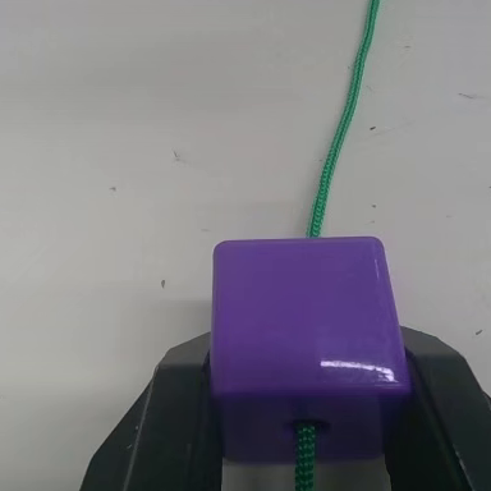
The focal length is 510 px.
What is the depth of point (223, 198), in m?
0.137
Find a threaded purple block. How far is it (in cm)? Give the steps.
Position in the image: (306, 345)
Opposite edges: (209, 353), (402, 348)
Size in the image = sqrt((402 - 209)^2 + (353 - 348)^2) = 193 px
Physical size: about 2.9 cm
Depth = focal length * physical size / size in the image = 510 * 2.9 / 193 = 7.7 cm
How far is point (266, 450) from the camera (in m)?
0.089
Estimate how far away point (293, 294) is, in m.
0.081
